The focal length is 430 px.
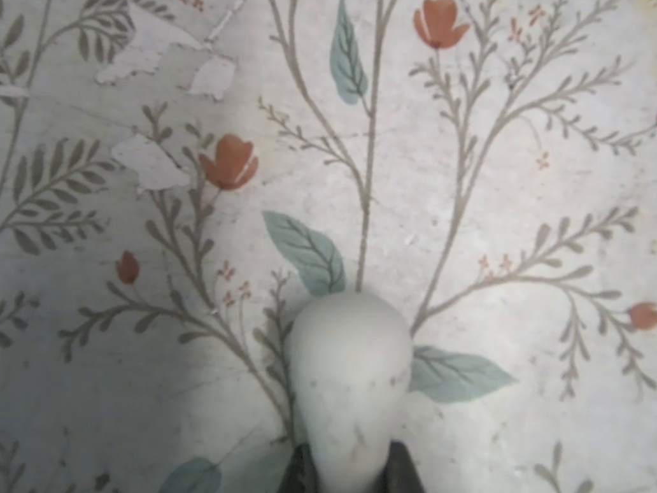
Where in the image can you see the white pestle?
(351, 364)

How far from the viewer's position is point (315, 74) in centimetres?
9.9

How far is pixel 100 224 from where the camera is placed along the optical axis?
102 mm

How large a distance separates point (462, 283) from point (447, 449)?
0.036m

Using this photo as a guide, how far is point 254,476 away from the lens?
10.3 centimetres

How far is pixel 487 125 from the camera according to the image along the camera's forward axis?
98 mm

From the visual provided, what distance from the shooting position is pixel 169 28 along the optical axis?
0.328 feet

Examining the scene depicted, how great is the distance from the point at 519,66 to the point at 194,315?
9.3 centimetres

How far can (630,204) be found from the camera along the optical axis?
9.7 cm

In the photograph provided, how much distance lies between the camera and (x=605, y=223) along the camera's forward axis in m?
0.097

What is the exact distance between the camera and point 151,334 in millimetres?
103

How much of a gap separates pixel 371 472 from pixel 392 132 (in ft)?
0.219

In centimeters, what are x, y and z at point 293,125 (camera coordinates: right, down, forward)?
(-0.8, -2.7, 10.0)

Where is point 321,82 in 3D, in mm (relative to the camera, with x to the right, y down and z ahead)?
(-2, -36, 99)
